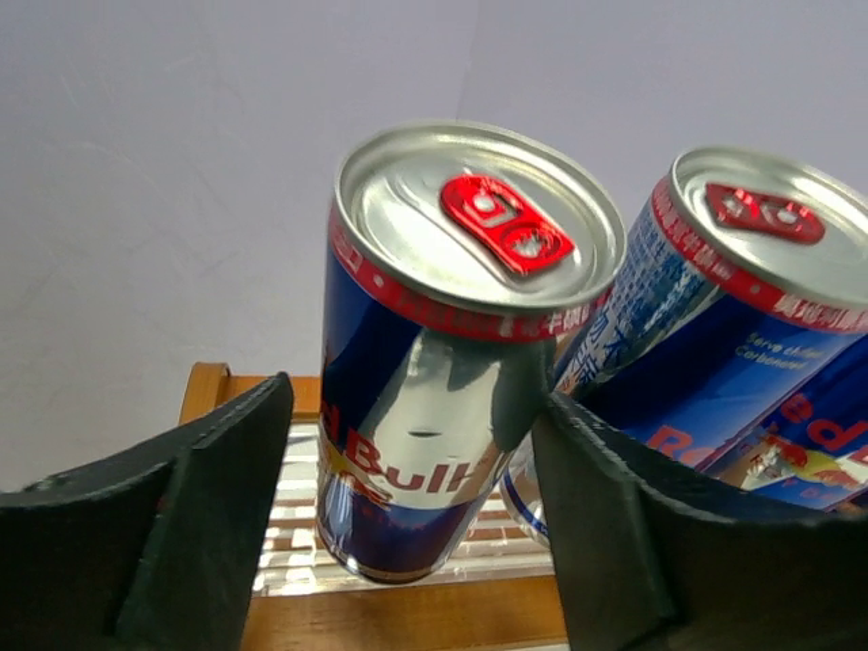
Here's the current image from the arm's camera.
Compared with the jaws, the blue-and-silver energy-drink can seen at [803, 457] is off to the right.
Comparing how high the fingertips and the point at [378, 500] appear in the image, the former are higher.
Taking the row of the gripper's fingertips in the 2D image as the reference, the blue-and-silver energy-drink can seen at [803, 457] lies below it.
